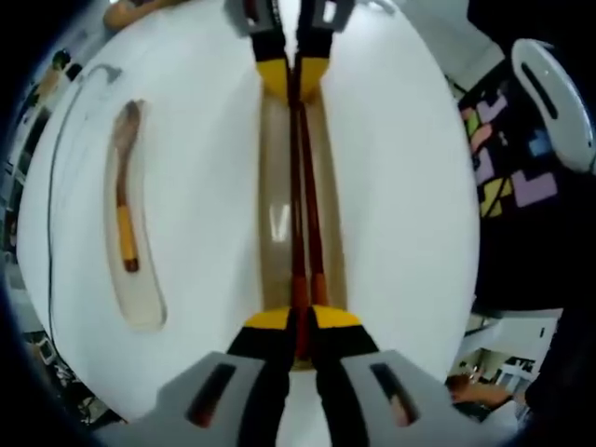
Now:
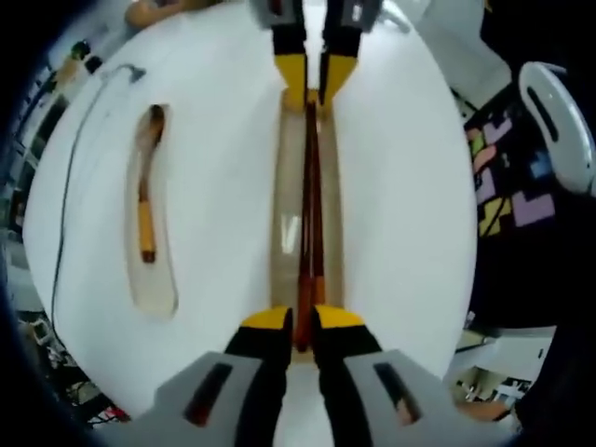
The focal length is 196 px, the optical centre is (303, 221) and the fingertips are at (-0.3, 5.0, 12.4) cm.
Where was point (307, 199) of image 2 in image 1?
[297, 190]
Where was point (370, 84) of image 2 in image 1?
[355, 67]
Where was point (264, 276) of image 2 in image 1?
[253, 277]
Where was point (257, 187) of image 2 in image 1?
[240, 179]
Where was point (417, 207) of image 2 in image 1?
[416, 192]
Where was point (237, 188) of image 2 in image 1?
[219, 182]
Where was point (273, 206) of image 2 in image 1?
[259, 197]
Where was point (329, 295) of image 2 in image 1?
[329, 292]
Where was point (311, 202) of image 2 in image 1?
[302, 192]
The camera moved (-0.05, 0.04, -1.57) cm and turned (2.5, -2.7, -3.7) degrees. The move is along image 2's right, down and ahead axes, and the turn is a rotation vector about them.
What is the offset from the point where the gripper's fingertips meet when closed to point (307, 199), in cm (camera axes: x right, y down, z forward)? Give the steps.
In image 1: (297, 190)
Lens distortion: small
Without the rotation = (297, 190) rotated by (-2.5, 2.7, 3.7) degrees = (308, 199)
Parallax in x = 308 − 307 = 1 px, too small to triangulate
Depth by eye ≈ 15.4 cm
Right of the camera = (x − centre x) × depth / focal length = (307 − 303) × 15.4 / 196 = 0.3 cm
Down from the camera = (y − centre y) × depth / focal length = (199 − 221) × 15.4 / 196 = -1.7 cm
From the fingertips = (right, down, depth) − fingertips = (0.3, -1.7, 15.4) − (-0.3, 5.0, 12.4) = (0.6, -6.7, 3.0) cm
Would the fingertips close on that exact spot? no
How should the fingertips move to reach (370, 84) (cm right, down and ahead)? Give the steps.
In image 1: (355, 67)
Lens distortion: too large to triangulate
Depth by eye ≈ 20.5 cm
Right of the camera ≈ 9.0 cm
Down from the camera ≈ -18.6 cm
From the fingertips = (right, down, depth) − fingertips = (9.0, -18.6, 20.5) − (-0.3, 5.0, 12.4) = (9.3, -23.6, 8.1) cm
Would the fingertips close on that exact spot? no
